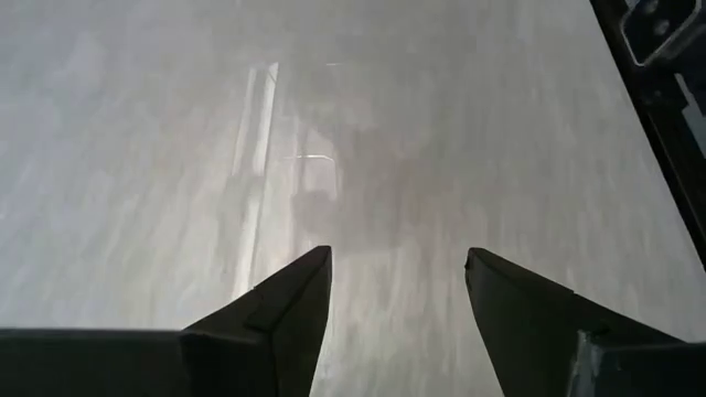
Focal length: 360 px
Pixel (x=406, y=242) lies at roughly 18.5 cm from the camera.
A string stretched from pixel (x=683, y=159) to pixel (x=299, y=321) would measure 23.3 cm.
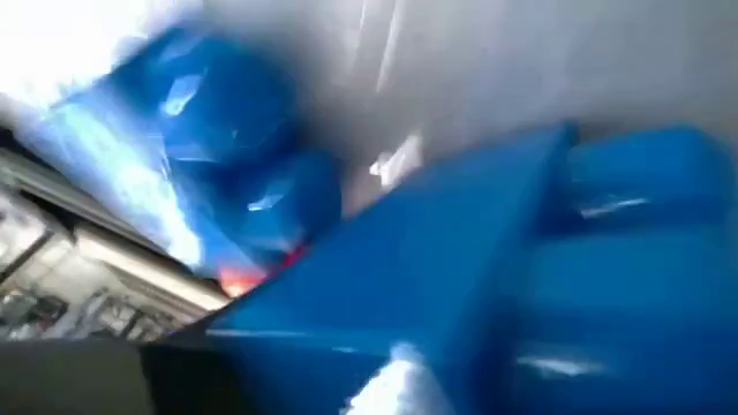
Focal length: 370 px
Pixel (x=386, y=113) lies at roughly 9.0 cm from the camera.
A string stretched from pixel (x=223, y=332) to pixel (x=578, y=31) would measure 7.9 cm.
